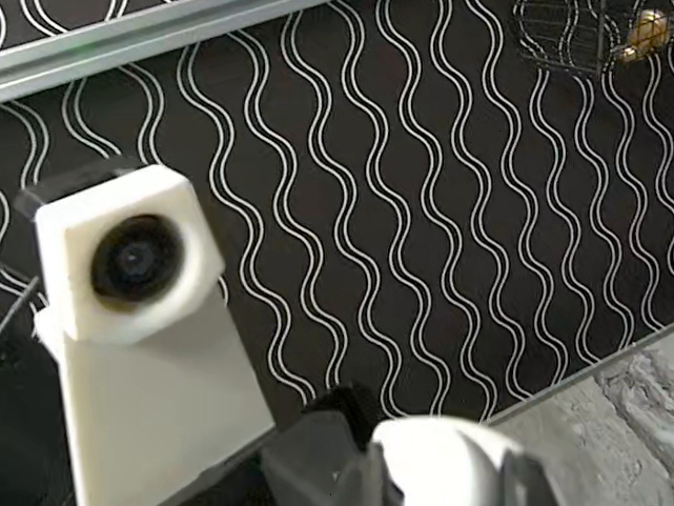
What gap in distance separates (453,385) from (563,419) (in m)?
0.12

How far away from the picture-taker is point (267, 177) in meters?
0.59

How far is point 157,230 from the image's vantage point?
6.89 inches

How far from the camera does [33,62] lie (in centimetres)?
50.2

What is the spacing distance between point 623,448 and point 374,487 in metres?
0.54

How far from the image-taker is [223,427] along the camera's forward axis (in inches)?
7.90

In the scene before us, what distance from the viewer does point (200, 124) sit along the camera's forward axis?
562 millimetres

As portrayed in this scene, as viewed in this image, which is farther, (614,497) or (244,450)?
(614,497)

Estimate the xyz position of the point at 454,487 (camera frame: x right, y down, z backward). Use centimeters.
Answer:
(1.4, 2.5, -8.9)

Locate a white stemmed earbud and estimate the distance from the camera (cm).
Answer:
[448,499], 8.9 cm

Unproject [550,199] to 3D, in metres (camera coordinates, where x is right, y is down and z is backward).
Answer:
(0.205, -0.048, -0.664)

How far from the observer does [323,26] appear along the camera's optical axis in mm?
557

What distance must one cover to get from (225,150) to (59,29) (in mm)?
143

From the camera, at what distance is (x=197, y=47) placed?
0.54 metres

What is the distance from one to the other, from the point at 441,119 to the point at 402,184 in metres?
0.06

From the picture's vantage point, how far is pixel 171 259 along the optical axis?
17.8 centimetres

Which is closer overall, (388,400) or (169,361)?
(169,361)
